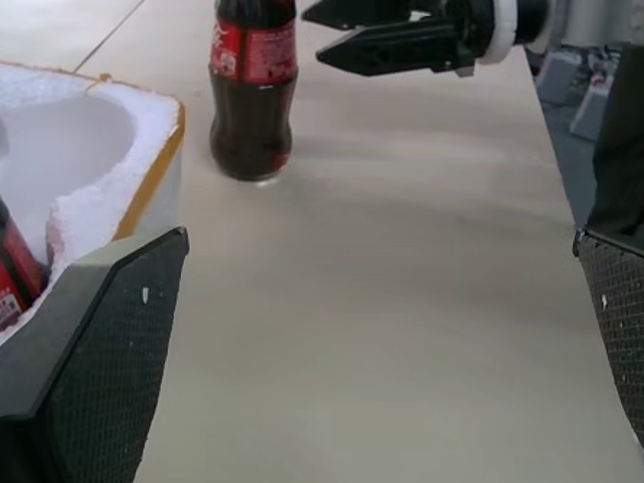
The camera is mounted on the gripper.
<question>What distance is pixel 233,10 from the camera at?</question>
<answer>~0.325 m.</answer>
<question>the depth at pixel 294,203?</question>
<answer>~0.382 m.</answer>
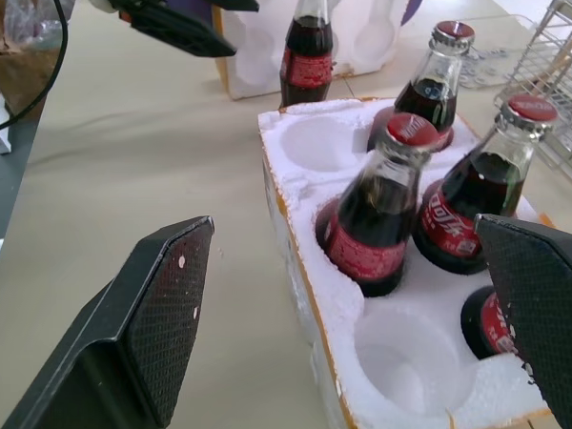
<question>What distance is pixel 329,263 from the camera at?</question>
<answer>~0.238 m.</answer>
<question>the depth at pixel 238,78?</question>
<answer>~0.468 m.</answer>
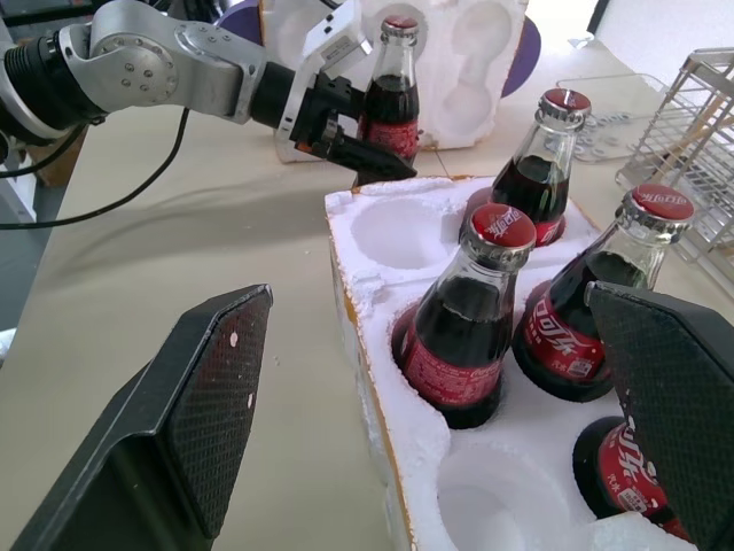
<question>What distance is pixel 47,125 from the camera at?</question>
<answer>~0.321 m.</answer>
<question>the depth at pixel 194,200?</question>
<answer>~0.462 m.</answer>
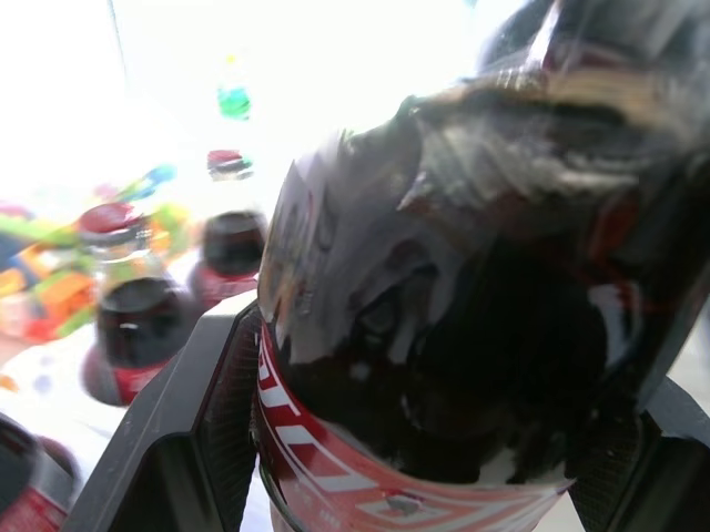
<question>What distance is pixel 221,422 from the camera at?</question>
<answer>~0.065 m.</answer>
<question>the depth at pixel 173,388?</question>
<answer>~0.065 m.</answer>
